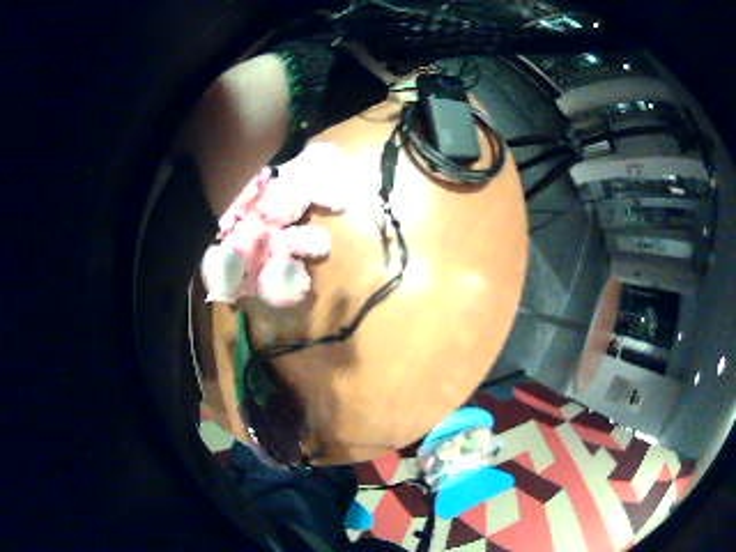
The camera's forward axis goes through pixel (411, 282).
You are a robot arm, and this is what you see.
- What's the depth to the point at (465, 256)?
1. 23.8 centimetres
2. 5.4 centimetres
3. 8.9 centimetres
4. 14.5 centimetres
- 1.
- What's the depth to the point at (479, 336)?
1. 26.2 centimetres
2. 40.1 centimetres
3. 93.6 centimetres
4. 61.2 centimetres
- 1.
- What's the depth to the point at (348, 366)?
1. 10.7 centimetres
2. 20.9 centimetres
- 2.
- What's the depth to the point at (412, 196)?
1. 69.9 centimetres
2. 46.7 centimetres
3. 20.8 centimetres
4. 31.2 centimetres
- 3.
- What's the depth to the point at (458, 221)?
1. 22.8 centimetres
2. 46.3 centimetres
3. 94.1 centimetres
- 1.
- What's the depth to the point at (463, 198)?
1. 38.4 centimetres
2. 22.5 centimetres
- 2.
